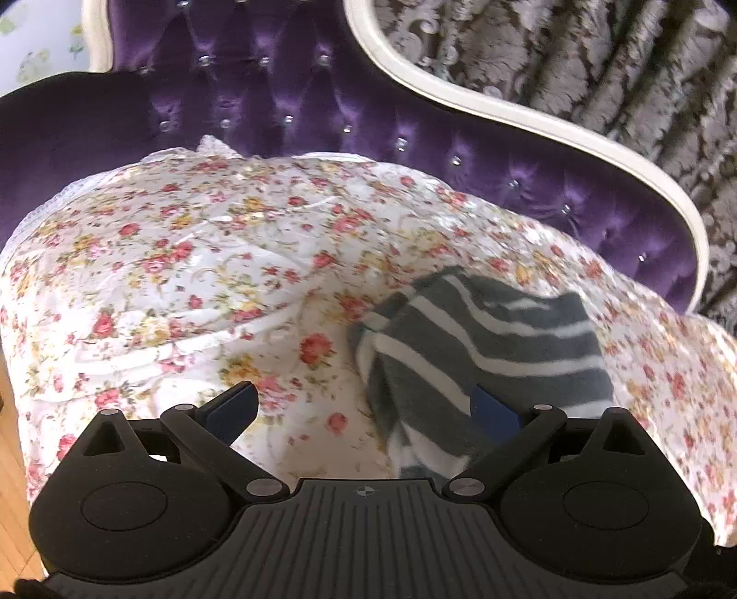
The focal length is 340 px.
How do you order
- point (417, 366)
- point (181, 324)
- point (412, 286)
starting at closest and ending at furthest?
point (417, 366)
point (181, 324)
point (412, 286)

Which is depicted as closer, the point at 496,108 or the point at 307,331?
the point at 307,331

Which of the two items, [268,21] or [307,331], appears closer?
[307,331]

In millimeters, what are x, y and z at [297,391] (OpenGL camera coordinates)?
(-45, -56, -223)

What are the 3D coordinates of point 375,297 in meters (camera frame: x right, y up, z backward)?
(0.009, 0.008, -0.290)

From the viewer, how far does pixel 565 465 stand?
2.38 inches

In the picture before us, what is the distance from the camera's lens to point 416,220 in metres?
0.398

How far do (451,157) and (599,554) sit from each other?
0.552m

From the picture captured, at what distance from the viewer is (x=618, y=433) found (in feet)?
0.240

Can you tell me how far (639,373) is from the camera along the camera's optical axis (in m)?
0.313

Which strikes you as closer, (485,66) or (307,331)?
(307,331)

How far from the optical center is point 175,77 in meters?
0.401

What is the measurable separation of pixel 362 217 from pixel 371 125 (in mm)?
226

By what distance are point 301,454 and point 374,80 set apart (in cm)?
53.2

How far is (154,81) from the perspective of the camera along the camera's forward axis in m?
0.388

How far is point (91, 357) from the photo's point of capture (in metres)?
0.206

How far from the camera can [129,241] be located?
0.943 ft

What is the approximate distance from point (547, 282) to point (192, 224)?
42.5 cm

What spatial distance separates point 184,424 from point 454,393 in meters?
0.163

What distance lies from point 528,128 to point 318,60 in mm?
353

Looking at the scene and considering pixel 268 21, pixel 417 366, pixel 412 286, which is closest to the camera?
pixel 417 366

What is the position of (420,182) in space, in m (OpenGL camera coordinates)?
(0.086, 0.191, -0.495)

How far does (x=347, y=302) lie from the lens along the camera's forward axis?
27.6 centimetres
